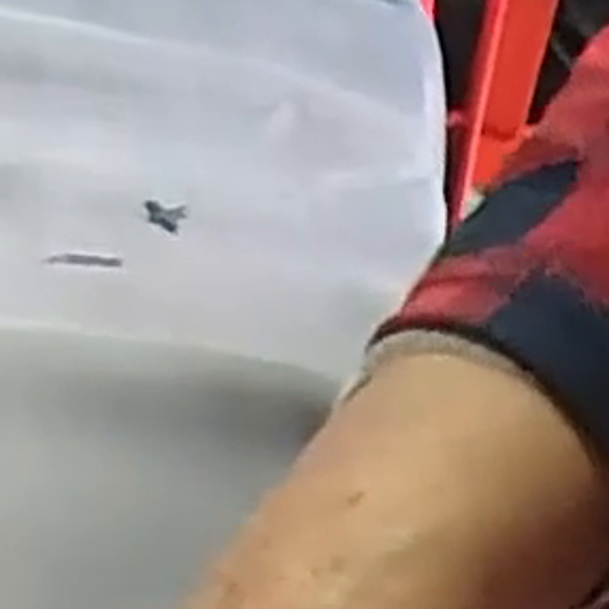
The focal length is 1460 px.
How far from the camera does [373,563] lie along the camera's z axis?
0.183 metres

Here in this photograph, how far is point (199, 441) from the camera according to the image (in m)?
0.366

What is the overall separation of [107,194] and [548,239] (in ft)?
0.910

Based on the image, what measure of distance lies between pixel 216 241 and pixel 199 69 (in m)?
0.103

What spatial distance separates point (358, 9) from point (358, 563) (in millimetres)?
479

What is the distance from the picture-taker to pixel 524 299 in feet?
0.702

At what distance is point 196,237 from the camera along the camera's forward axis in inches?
18.33

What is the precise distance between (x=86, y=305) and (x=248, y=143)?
0.349 ft

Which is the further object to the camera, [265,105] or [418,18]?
[418,18]

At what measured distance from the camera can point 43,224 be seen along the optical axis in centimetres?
45.9

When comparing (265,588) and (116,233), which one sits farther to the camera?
(116,233)

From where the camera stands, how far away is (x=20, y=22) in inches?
21.87

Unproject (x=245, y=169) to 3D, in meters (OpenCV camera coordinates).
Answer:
(-0.020, -0.046, 0.493)

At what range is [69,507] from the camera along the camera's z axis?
1.134ft

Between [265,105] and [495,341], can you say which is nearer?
[495,341]

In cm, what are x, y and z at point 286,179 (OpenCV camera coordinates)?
(-0.6, -4.2, 49.2)

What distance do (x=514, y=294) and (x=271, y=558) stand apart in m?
0.056

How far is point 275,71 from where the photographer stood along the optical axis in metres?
0.561

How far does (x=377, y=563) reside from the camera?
0.183 meters

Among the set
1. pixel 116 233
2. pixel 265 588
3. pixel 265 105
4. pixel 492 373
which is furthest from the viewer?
pixel 265 105

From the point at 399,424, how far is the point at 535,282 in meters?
0.032

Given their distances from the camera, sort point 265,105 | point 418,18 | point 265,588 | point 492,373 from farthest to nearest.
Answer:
point 418,18 > point 265,105 > point 492,373 > point 265,588

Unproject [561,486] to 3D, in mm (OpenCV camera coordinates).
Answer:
(36, 26, 203)
